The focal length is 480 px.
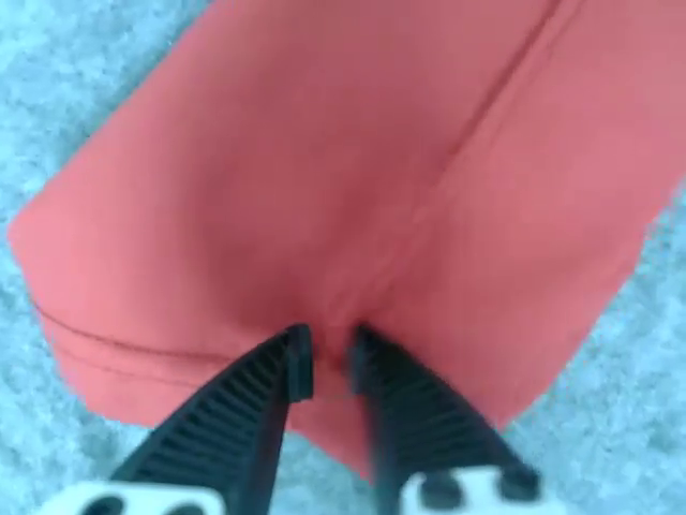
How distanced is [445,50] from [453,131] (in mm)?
19

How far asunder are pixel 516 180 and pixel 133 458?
0.105 meters

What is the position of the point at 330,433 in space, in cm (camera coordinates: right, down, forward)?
(-0.3, 5.1, 14.0)

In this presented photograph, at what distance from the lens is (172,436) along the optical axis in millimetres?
89

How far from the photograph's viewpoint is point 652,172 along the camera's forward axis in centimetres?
12.2

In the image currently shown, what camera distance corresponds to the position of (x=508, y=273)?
0.420 feet

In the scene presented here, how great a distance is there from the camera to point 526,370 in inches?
5.29

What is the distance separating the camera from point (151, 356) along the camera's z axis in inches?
5.26

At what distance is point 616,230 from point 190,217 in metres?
0.110

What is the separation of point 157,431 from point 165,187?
6.1cm

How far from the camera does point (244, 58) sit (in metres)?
0.117

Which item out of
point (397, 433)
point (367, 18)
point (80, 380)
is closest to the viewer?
point (397, 433)

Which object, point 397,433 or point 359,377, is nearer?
point 397,433

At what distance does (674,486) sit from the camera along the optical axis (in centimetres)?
15.7

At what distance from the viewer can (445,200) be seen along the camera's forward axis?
12.6 centimetres

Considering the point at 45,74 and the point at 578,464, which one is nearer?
the point at 45,74

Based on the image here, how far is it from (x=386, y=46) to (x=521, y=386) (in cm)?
9.7

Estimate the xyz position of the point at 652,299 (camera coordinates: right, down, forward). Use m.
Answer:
(0.090, 0.012, 0.141)

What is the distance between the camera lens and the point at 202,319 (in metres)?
0.132

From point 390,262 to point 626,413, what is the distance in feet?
0.300

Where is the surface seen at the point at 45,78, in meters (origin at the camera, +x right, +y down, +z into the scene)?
(-0.078, -0.047, 0.127)

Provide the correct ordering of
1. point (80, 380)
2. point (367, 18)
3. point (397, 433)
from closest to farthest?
point (397, 433) < point (367, 18) < point (80, 380)

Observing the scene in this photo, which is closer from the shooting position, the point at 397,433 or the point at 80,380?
the point at 397,433
